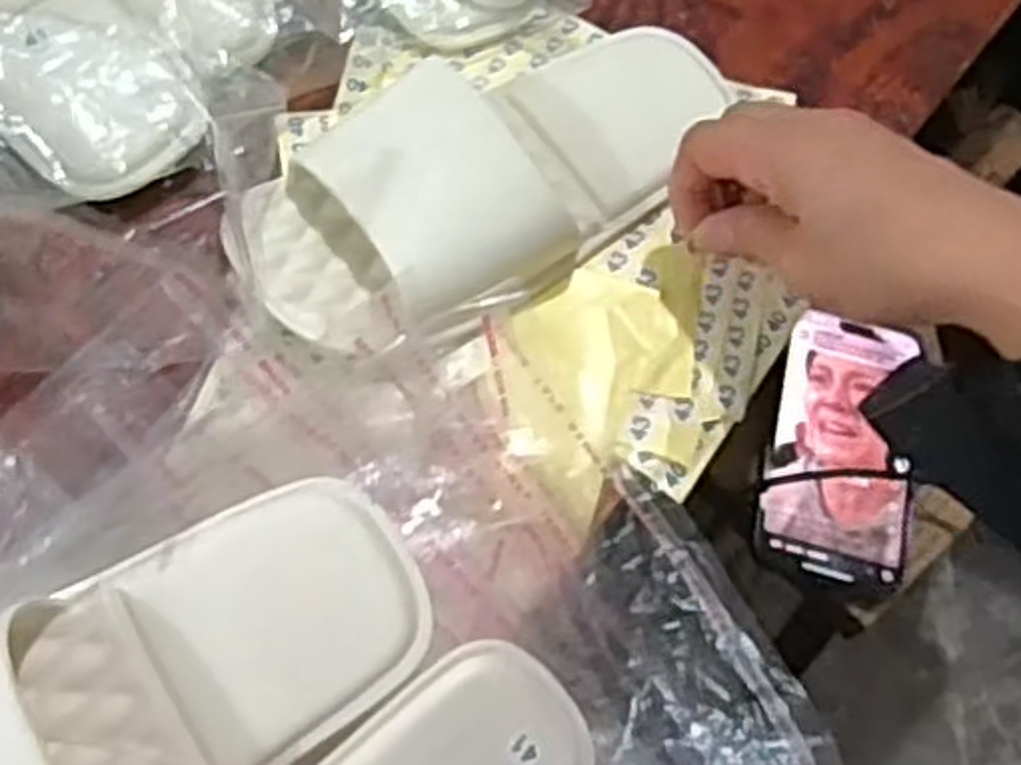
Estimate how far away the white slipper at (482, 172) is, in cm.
46.7
